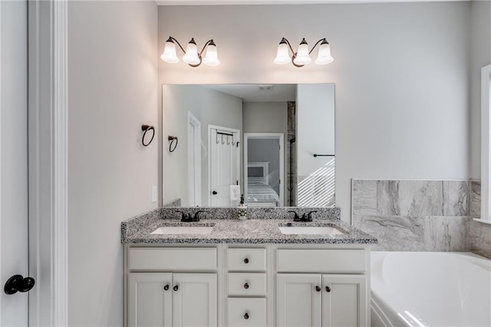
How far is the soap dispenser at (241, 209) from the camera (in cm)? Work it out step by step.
Endpoints: (242, 194), (242, 220)
Actual size: about 21.8 cm
Size in the image = 220 - 194 = 26 px
Focal length: about 250 px
Distance = focal length * actual size / size in the image = 250 * 21.8 / 26 = 209.6 cm
